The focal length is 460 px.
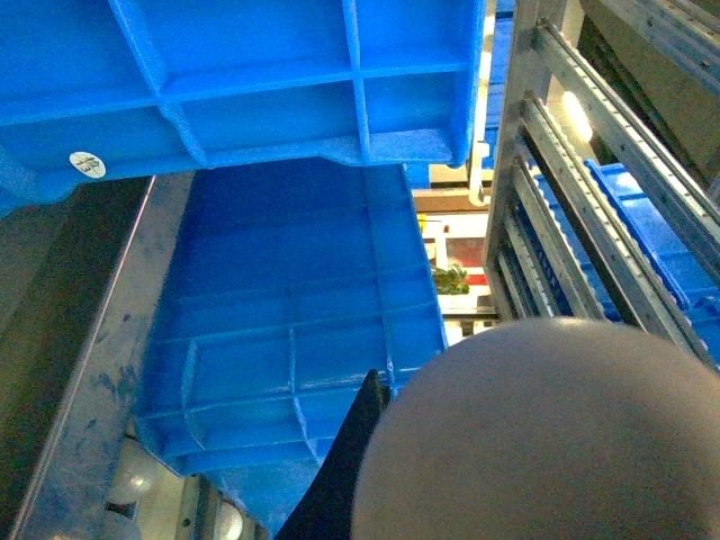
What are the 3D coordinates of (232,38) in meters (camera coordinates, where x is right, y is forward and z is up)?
(-0.034, 0.111, 0.060)

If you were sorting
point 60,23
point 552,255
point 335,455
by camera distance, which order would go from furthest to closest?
point 552,255 > point 60,23 > point 335,455

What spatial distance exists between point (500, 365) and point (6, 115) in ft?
0.45

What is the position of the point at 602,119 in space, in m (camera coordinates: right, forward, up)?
(0.345, 0.672, 0.241)

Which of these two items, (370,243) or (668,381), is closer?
(668,381)

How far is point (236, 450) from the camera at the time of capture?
0.27m

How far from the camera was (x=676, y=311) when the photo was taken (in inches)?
23.75

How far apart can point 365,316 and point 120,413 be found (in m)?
0.12

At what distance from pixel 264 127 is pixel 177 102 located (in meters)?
0.02

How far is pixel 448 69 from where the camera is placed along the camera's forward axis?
0.11 m

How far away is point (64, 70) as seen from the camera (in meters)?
0.11

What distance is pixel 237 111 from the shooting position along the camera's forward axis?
126 millimetres

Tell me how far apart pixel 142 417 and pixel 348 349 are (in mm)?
109

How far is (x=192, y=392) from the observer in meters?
0.23

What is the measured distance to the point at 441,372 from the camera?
76 millimetres

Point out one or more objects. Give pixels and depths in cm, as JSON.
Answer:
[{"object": "blue crate", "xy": [259, 68], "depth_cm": 11.6}]

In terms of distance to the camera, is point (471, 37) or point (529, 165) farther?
point (529, 165)

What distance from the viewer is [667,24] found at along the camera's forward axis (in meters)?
0.53
